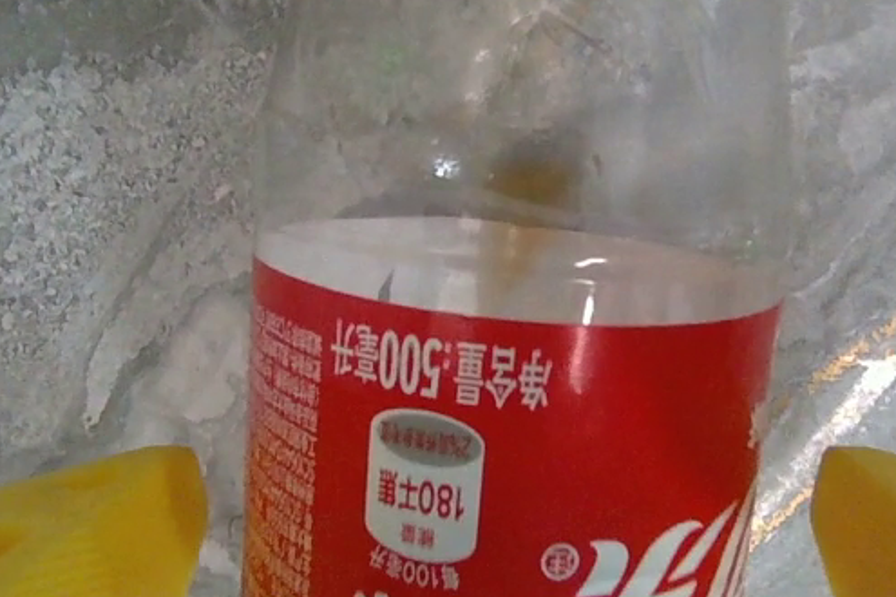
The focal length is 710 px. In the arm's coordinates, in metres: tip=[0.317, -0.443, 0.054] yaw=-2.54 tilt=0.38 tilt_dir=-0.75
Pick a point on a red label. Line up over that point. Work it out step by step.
Red label: pixel (507, 402)
Where the gripper would land: (507, 487)
Gap right in the image ≈ 0.002 m
Gap up in the image ≈ 0.023 m
Image right, in the arm's axes = (cos(yaw), sin(yaw)) = (cos(-2.54), sin(-2.54)) = (-0.824, -0.566)
Image up, in the arm's axes = (-sin(yaw), cos(yaw)) = (0.566, -0.824)
Move = gap right × image right + gap up × image up = 0.002 × (-0.824, -0.566) + 0.023 × (0.566, -0.824) = (0.011, -0.020) m
Target = tip + move = (0.317, -0.443) + (0.011, -0.020) = (0.328, -0.463) m
Length of the move = √(0.011² + (-0.020)²) = 0.023 m
Lined up to begin with (within 0.02 m)? 0.023 ≥ 0.02, so no
